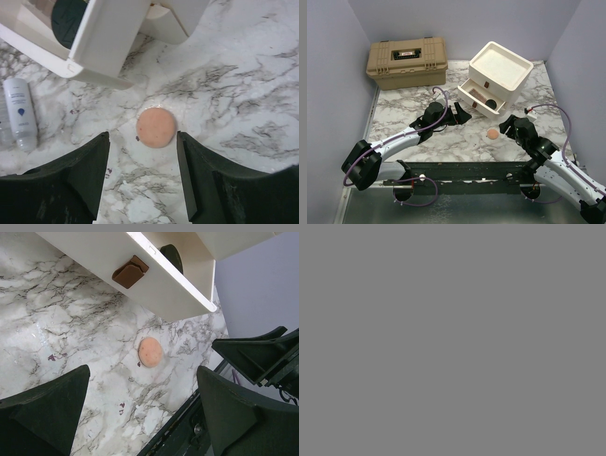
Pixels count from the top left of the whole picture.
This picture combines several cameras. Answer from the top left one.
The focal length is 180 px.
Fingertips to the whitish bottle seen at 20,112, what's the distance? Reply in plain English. Around 33.9 centimeters, I'd say.
